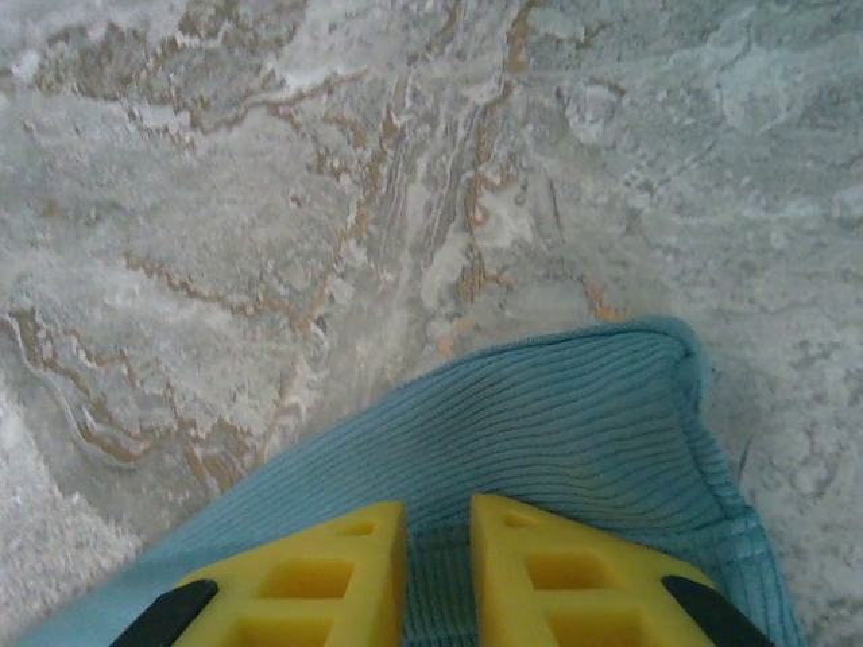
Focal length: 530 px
- Operator question: how far should I jog the arm left/right and up/down to center on the ribbed blue cloth near <576, 425> (centimeters)?
- right by 2.4 centimetres, up by 1.8 centimetres
- Report the depth value at the ribbed blue cloth near <576, 425>. Measure in centimeters.
- 9.0 centimetres
